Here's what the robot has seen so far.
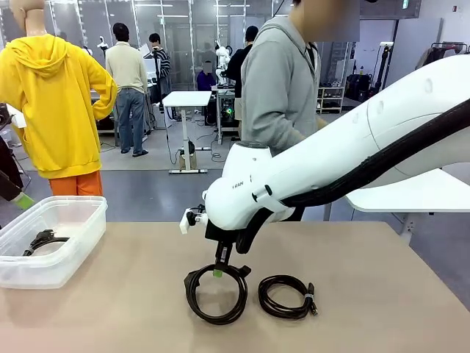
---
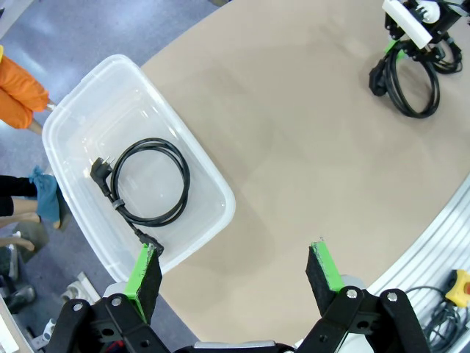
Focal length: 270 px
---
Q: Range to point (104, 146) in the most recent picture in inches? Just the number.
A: 18.4
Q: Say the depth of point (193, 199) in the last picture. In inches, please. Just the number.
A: 17.4
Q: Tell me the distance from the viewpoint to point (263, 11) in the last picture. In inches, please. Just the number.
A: 18.5
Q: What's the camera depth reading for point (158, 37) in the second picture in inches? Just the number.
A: 58.9
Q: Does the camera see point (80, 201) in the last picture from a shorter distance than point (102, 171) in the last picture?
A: Yes
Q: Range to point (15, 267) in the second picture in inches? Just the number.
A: 56.3
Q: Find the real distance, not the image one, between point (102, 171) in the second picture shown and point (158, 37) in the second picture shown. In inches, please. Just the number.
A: 56.3
